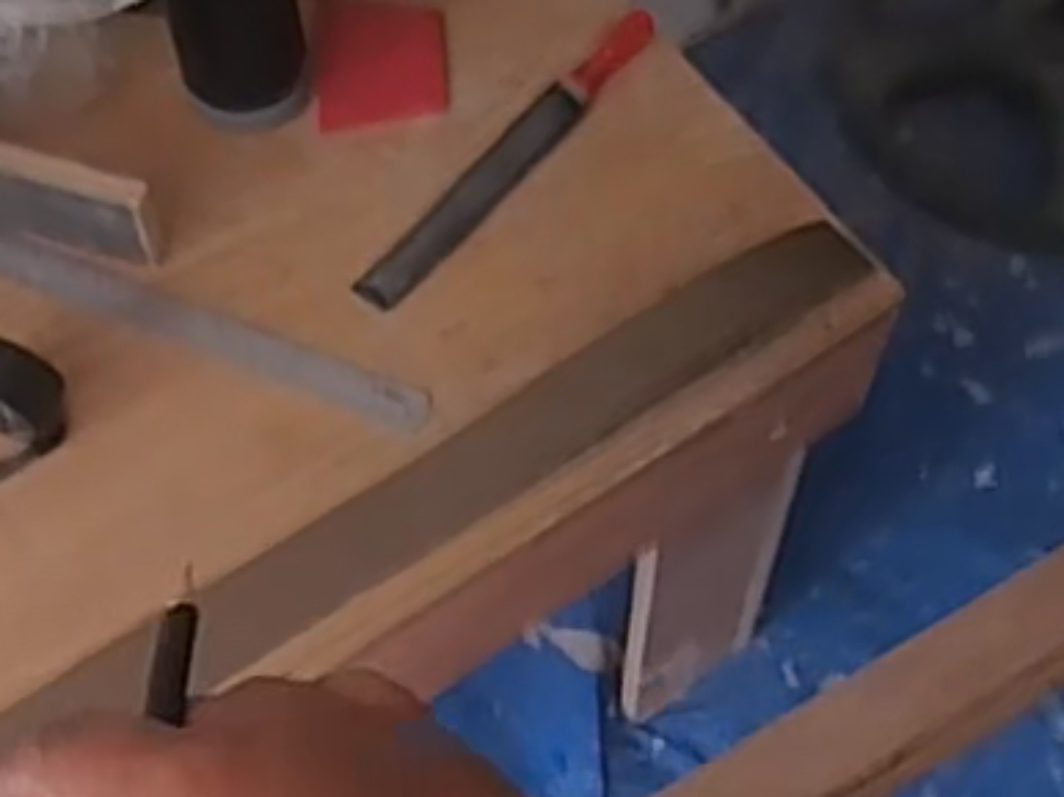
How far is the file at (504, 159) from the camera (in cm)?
98.9
